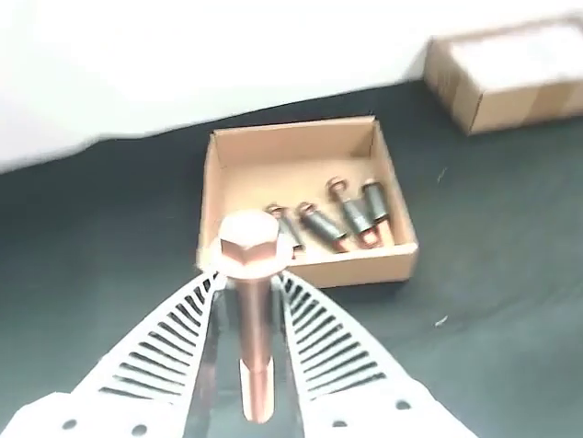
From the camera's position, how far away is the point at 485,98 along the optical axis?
496 millimetres

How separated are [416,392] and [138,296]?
0.355 meters

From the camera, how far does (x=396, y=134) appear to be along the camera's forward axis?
53.0 centimetres

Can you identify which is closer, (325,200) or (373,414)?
(373,414)

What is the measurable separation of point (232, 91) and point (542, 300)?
0.411m

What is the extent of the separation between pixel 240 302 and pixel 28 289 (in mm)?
369

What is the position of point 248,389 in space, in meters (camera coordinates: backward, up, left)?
(-0.155, -0.063, 0.016)

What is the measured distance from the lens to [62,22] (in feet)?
1.393

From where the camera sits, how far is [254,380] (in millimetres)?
151

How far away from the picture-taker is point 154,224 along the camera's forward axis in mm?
452

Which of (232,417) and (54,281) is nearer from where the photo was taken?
(232,417)

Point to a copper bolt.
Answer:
[247, 348]

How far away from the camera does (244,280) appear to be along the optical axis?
0.364ft

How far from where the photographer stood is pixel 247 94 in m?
0.542

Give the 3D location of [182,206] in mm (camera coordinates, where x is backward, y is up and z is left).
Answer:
(-468, 14, 123)

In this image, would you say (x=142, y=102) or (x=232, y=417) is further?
(x=142, y=102)

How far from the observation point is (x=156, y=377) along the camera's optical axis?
0.085 metres

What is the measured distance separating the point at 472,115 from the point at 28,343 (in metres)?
0.526
